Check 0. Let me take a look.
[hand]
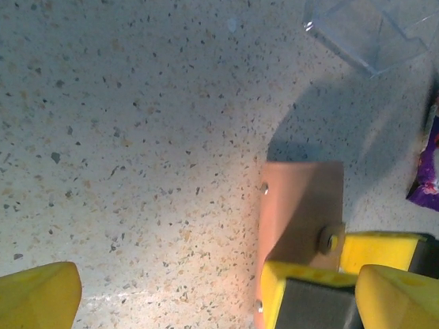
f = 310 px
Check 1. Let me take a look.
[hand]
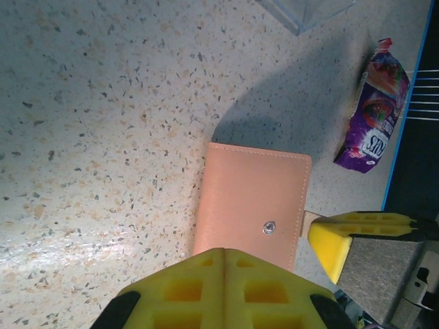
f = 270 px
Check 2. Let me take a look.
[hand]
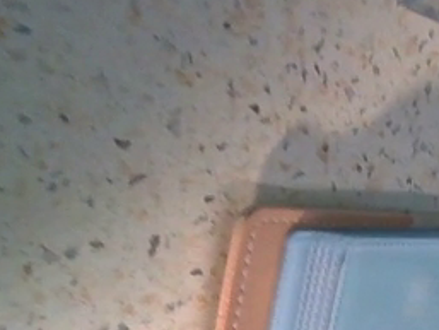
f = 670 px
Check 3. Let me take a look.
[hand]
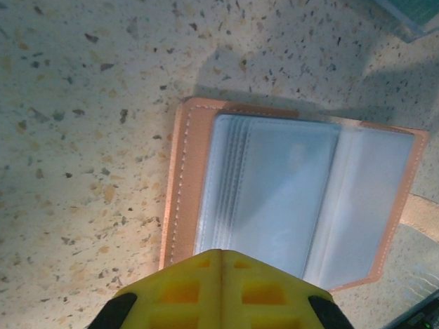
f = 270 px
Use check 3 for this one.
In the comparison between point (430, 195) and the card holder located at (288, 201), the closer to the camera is the card holder located at (288, 201).
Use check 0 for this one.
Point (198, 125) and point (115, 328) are 0.108m apart.
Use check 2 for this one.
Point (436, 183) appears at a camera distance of 0.182m.
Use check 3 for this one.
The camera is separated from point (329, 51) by 0.125m.
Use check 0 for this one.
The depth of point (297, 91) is 0.216m.
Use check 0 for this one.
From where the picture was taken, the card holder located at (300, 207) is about 0.188m away.
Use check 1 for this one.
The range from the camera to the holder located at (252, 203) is 0.179m.
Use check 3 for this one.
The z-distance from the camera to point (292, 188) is 0.115m.
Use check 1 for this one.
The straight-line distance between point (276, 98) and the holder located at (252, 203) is 0.097m.
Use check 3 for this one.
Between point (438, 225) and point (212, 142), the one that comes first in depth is point (212, 142).
